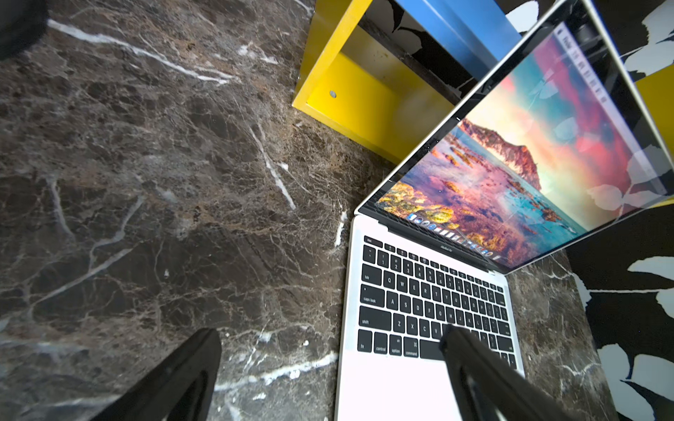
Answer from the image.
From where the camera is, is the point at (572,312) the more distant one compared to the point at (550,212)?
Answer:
Yep
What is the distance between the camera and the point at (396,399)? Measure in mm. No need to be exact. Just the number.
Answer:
208
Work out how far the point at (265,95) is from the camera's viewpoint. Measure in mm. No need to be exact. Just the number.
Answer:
245
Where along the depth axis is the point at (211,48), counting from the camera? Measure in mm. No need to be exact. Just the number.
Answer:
228
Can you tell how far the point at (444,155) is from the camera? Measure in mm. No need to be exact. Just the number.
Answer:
211
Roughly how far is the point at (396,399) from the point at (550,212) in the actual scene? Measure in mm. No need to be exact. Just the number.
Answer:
253
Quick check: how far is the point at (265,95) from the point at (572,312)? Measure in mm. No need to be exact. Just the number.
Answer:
710
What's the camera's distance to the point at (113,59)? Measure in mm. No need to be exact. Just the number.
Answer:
179
